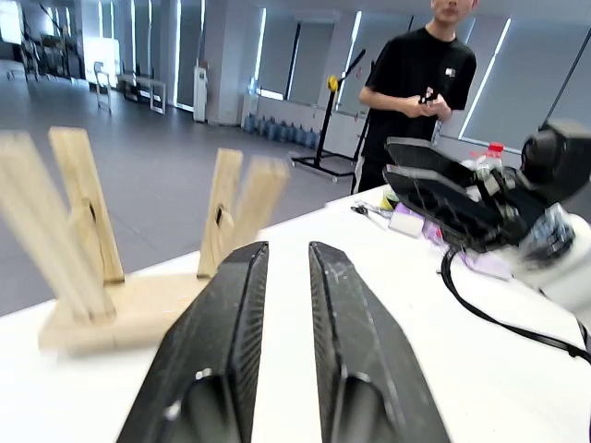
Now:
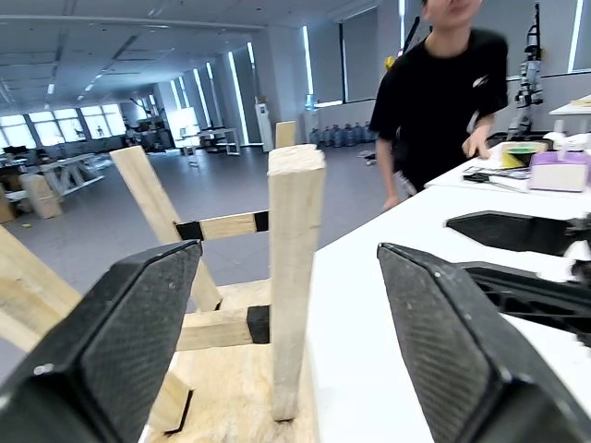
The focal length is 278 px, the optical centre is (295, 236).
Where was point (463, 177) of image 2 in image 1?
[351, 207]
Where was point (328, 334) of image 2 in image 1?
hidden
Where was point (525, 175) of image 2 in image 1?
[390, 217]
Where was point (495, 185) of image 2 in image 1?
[369, 218]
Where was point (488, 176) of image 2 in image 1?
[368, 211]
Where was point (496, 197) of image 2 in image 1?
[366, 228]
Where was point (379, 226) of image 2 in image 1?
[280, 231]
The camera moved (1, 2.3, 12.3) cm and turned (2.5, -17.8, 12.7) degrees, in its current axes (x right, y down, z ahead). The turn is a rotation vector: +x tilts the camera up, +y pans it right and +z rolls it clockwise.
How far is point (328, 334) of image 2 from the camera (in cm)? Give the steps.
Same point in image 1: hidden, so can't triangulate
Depth ≈ 33.2 cm
